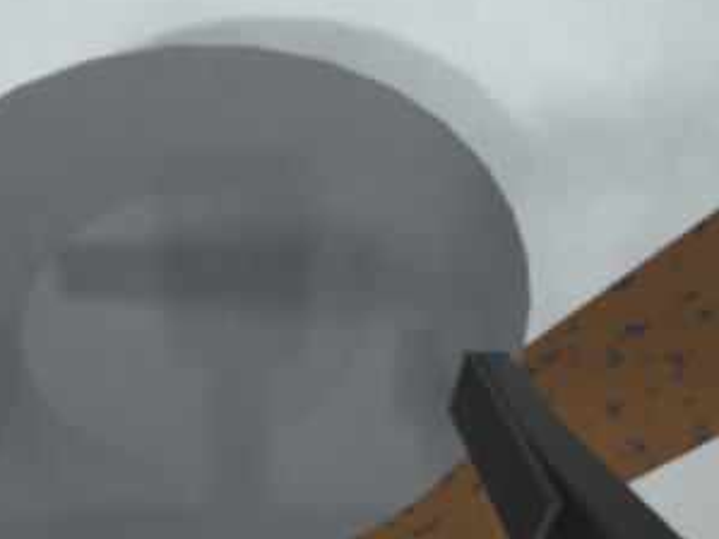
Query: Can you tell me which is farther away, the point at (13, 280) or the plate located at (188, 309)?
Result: The plate located at (188, 309)
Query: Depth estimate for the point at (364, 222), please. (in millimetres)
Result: 131 millimeters
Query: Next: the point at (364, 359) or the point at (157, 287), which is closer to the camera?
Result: The point at (157, 287)
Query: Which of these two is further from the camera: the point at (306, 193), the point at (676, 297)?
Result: The point at (676, 297)
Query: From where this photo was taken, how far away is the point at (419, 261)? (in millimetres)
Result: 138 millimeters
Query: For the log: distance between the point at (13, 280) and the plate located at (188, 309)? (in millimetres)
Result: 40 millimeters
